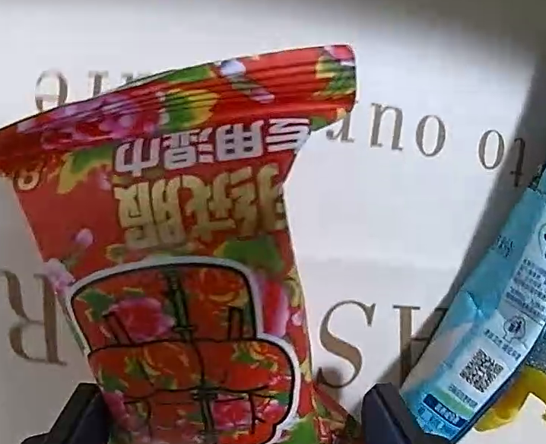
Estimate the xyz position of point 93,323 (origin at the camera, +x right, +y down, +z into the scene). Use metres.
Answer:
(-0.035, 0.019, 0.085)

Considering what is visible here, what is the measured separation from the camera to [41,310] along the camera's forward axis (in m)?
0.088

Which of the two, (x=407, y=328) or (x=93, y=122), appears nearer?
(x=93, y=122)

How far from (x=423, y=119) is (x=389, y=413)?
6.0 cm

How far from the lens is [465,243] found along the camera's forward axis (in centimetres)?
10.0

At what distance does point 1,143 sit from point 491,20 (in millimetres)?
104

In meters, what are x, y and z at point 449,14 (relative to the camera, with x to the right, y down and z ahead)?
(0.037, -0.044, 0.086)

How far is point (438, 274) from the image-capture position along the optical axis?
10.0 cm

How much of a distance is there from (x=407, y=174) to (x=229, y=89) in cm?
4.0

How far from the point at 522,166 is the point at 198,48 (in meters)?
0.075

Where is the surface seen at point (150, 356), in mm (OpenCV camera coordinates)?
(-24, 26, 87)

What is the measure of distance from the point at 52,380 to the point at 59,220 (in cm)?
3.8

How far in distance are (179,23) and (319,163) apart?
0.124 ft

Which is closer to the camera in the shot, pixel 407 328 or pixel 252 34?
pixel 252 34

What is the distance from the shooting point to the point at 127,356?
8.6cm

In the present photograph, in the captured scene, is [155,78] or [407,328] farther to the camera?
[407,328]

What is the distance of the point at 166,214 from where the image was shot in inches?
3.29

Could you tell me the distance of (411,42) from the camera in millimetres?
87

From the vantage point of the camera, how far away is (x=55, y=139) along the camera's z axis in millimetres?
79

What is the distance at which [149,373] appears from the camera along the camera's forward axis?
3.44 inches

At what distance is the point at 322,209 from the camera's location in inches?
3.63
